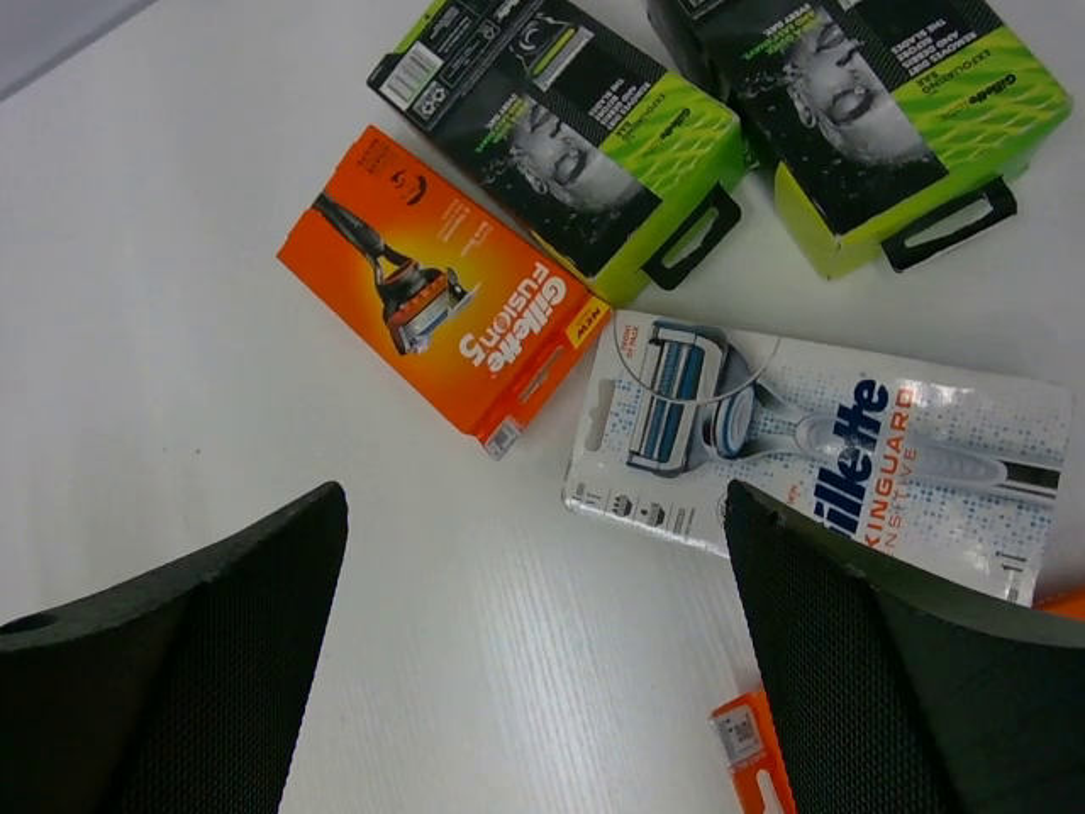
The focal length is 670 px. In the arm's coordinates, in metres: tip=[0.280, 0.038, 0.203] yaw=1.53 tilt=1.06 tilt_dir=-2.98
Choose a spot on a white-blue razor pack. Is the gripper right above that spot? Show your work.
White-blue razor pack: at (928, 462)
Spot straight below the gripper: (660, 509)
Error right in the picture ≈ 0.114 m
Error up in the picture ≈ 0.019 m
Picture right, in the arm's axes = (cos(yaw), sin(yaw)) = (cos(1.53), sin(1.53)) = (0.041, 0.999)
Picture up, in the arm's axes = (-sin(yaw), cos(yaw)) = (-0.999, 0.041)
Move = error right × picture right + error up × picture up = 0.114 × (0.041, 0.999) + 0.019 × (-0.999, 0.041) = (-0.014, 0.115) m
Target = tip + move = (0.280, 0.038) + (-0.014, 0.115) = (0.266, 0.153) m
Distance to move = √((-0.014)² + 0.115²) = 0.116 m
Lined up (within 0.02 m)? 0.116 ≥ 0.02, so no
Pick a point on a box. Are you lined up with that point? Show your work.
Box: at (480, 321)
Spot straight below the gripper: (660, 509)
Error right in the picture ≈ -0.091 m
Error up in the picture ≈ 0.100 m
Picture right, in the arm's axes = (cos(yaw), sin(yaw)) = (cos(1.53), sin(1.53)) = (0.041, 0.999)
Picture up, in the arm's axes = (-sin(yaw), cos(yaw)) = (-0.999, 0.041)
Move = error right × picture right + error up × picture up = -0.091 × (0.041, 0.999) + 0.100 × (-0.999, 0.041) = (-0.104, -0.087) m
Target = tip + move = (0.280, 0.038) + (-0.104, -0.087) = (0.176, -0.049) m
Distance to move = √((-0.104)² + (-0.087)²) = 0.136 m
Lined up (within 0.02 m)? 0.136 ≥ 0.02, so no
